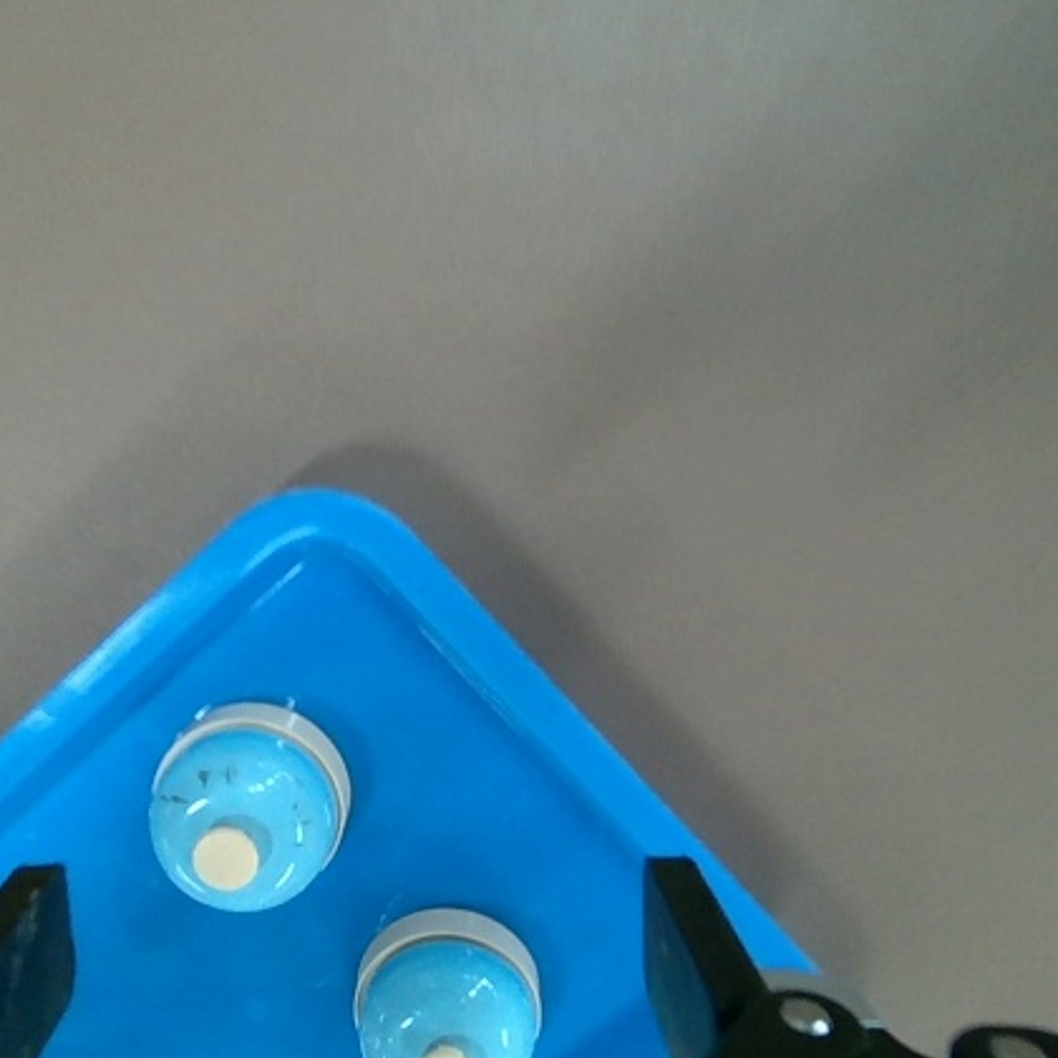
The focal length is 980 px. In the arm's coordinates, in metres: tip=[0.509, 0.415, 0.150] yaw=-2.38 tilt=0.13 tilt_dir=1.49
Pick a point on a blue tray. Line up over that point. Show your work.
Blue tray: pixel (497, 807)
Where the gripper would land: (422, 634)
Error right in the image ≈ 0.023 m
Error up in the image ≈ -0.067 m
Image right, in the arm's axes = (cos(yaw), sin(yaw)) = (cos(-2.38), sin(-2.38)) = (-0.724, -0.690)
Image up, in the arm's axes = (-sin(yaw), cos(yaw)) = (0.690, -0.724)
Move = error right × image right + error up × image up = 0.023 × (-0.724, -0.690) + (-0.067) × (0.690, -0.724) = (-0.063, 0.033) m
Goal = tip + move = (0.509, 0.415) + (-0.063, 0.033) = (0.446, 0.448) m
Length of the move = √((-0.063)² + 0.033²) = 0.071 m
Lined up before the move (within 0.02 m)? 0.071 ≥ 0.02, so no
